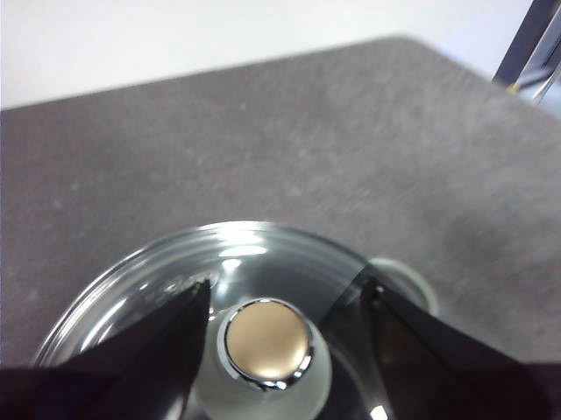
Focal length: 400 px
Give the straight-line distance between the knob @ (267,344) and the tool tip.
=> 2.6 in
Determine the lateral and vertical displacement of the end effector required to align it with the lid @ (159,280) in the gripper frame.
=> left: 3.5 in and down: 2.7 in
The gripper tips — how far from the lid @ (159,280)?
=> 6.6 in
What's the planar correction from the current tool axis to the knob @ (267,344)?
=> left: 0.4 in and down: 2.1 in
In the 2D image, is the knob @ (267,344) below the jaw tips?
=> yes
